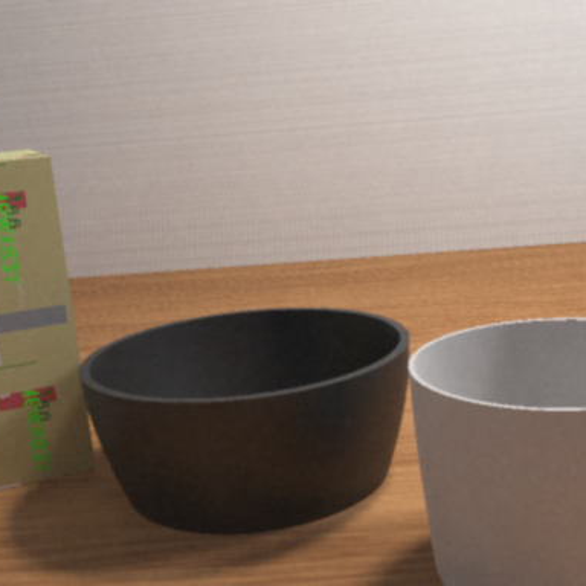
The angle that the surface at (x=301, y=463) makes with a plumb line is 13 degrees.
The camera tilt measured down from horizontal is 12 degrees.
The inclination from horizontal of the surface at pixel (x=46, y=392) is 90 degrees.
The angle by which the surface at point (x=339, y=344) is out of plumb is 9 degrees.
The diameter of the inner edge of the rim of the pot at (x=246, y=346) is 6.2 in.
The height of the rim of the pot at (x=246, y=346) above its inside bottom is 2.6 in.
